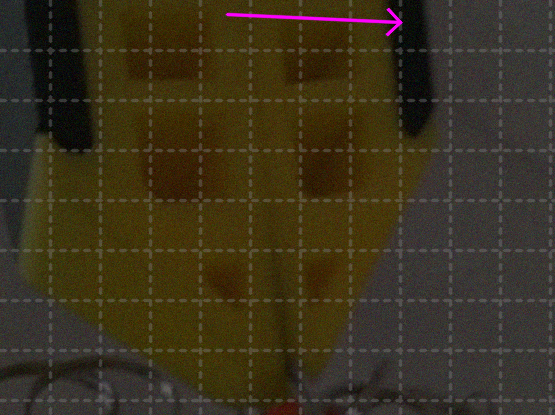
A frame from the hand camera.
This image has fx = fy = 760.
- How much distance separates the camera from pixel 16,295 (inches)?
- 13 in
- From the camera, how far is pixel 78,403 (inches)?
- 12 in
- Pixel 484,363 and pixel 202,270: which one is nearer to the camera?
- pixel 202,270
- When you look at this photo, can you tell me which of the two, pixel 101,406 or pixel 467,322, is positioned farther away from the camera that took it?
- pixel 467,322
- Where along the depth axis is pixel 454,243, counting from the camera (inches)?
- 15 in
